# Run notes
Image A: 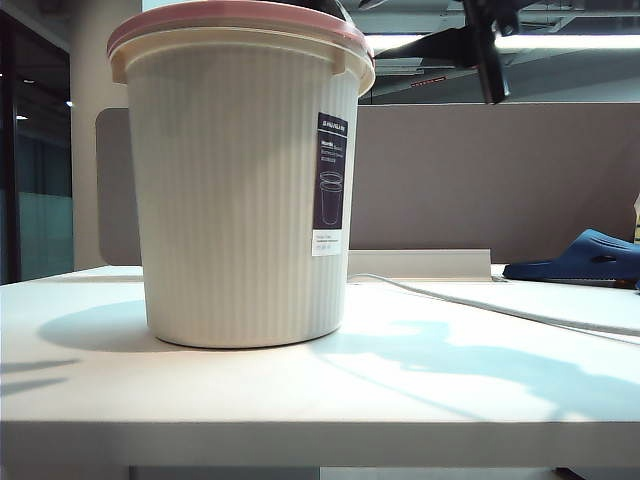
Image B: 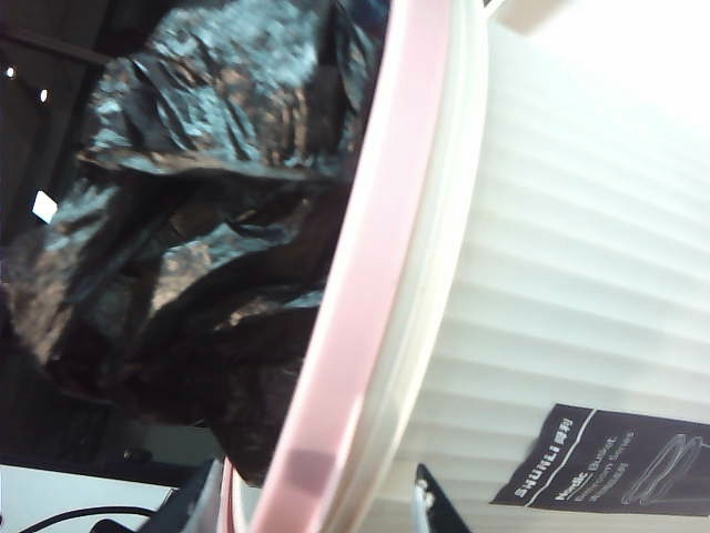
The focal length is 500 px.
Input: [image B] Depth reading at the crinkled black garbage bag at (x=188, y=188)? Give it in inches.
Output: 5.2
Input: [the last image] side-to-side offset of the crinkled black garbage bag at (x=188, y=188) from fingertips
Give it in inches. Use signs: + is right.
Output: -1.5
